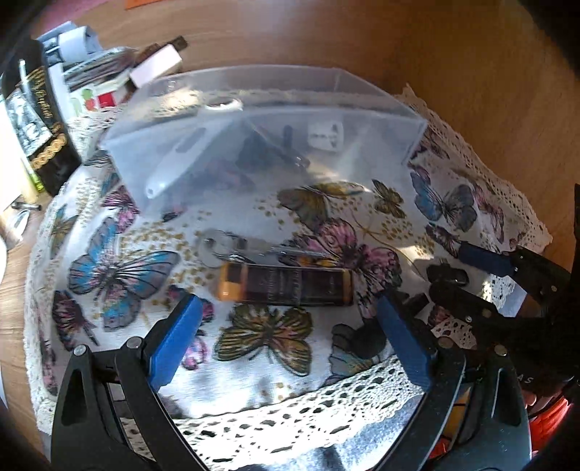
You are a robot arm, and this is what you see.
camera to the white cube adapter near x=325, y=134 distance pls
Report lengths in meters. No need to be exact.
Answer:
0.15 meters
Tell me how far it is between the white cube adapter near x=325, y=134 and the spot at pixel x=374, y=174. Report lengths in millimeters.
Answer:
87 millimeters
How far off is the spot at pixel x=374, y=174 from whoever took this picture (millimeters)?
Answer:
209 millimeters
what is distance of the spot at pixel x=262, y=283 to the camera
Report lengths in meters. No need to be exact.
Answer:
0.12 meters
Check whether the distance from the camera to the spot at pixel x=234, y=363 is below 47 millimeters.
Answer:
No
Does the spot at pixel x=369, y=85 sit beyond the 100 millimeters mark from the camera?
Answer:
Yes
